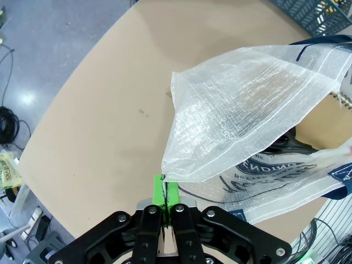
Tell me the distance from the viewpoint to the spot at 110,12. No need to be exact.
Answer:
Roughly 125 centimeters from the viewpoint.
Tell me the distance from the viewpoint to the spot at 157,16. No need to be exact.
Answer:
Roughly 35 centimeters from the viewpoint.
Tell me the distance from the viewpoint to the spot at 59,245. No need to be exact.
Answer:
Roughly 124 centimeters from the viewpoint.
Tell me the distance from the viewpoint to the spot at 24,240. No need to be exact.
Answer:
Roughly 133 centimeters from the viewpoint.
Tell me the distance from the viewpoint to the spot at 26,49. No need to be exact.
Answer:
Roughly 131 centimeters from the viewpoint.
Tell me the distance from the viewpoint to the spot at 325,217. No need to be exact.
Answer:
Roughly 34 centimeters from the viewpoint.
